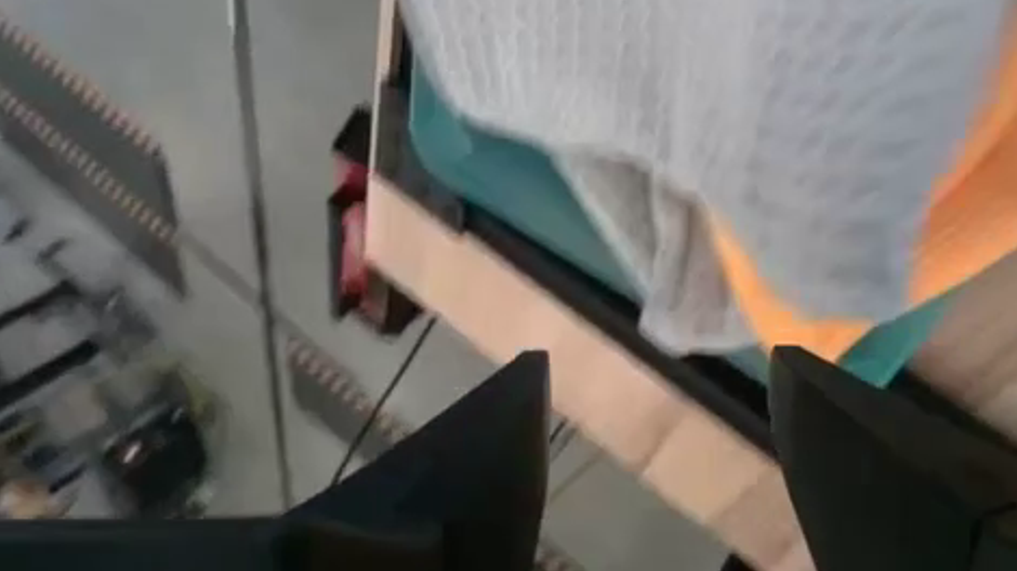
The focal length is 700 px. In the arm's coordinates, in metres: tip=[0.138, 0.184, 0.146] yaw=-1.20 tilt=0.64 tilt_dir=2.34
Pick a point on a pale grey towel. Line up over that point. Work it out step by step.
Pale grey towel: pixel (760, 57)
Going straight down, the gripper lands at: (770, 249)
Error right in the picture: about -0.011 m
Error up in the picture: about 0.034 m
Picture right, in the arm's axes = (cos(yaw), sin(yaw)) = (cos(-1.20), sin(-1.20)) = (0.362, -0.932)
Picture up, in the arm's axes = (-sin(yaw), cos(yaw)) = (0.932, 0.362)
Move = error right * picture right + error up * picture up = -0.011 * (0.362, -0.932) + 0.034 * (0.932, 0.362) = (0.028, 0.023) m
Target = tip + move = (0.138, 0.184) + (0.028, 0.023) = (0.166, 0.207) m
Distance to move = sqrt(0.028^2 + 0.023^2) = 0.036 m
Lined up already (within 0.02 m)? 0.036 >= 0.02, so no
